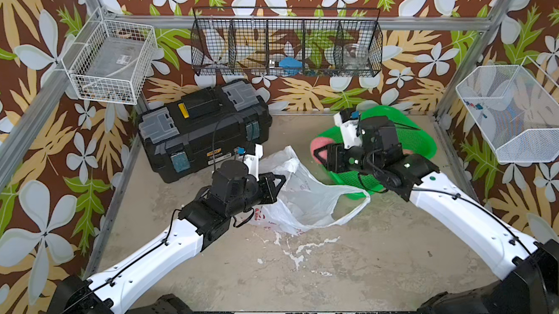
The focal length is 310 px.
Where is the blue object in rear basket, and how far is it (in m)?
(291, 65), 0.961 m
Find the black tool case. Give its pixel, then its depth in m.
(180, 139), 0.920 m
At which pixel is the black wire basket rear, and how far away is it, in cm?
(240, 41), 99.9 cm
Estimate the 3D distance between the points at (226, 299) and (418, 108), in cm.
102.0
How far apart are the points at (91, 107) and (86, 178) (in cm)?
20.8
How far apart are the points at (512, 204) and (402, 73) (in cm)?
54.2
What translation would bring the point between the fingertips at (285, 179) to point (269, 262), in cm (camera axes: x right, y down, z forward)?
-4.3, 24.7, 8.8
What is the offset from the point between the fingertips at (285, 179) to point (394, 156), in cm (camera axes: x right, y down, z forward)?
21.0, -6.3, -16.8
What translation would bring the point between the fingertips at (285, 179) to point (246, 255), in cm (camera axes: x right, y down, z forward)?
-10.9, 23.2, 10.3
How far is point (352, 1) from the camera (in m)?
0.918
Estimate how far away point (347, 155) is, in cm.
69.4
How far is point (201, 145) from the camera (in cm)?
94.9
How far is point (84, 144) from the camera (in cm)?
87.6
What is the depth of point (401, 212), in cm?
96.6
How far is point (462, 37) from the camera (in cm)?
101.8
